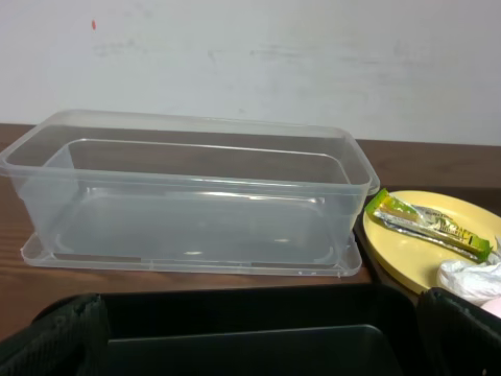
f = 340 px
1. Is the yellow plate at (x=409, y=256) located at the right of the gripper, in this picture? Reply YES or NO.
YES.
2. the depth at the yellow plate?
0.359 metres.
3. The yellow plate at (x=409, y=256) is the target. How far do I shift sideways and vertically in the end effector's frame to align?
Right 0.159 metres; down 0.150 metres.
